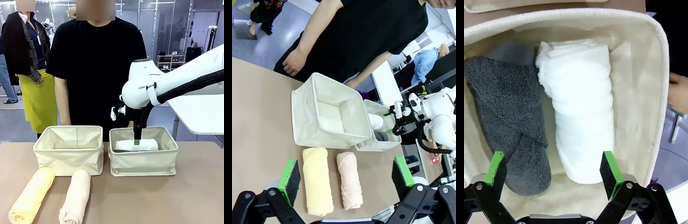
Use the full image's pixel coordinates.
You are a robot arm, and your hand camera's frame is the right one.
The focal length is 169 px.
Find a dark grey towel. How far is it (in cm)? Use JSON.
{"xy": [509, 126], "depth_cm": 17.9}
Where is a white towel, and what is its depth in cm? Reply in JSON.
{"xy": [581, 121], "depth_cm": 20.0}
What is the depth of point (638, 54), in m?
0.179
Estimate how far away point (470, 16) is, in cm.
18.8
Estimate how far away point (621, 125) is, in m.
0.245
